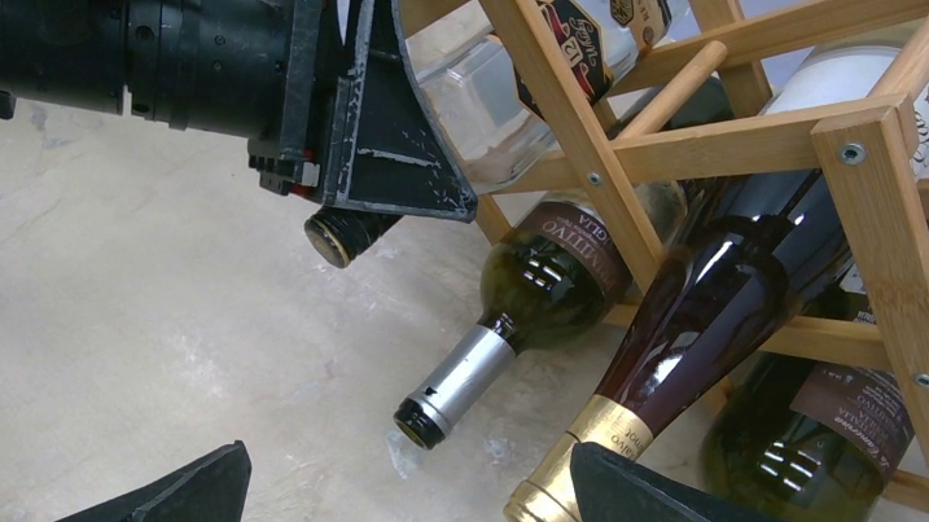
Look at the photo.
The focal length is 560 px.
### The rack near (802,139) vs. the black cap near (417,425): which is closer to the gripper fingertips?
the black cap

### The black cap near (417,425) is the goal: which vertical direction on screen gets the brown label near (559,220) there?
down

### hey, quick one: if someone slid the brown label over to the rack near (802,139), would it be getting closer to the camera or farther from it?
closer

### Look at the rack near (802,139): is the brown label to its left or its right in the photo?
left

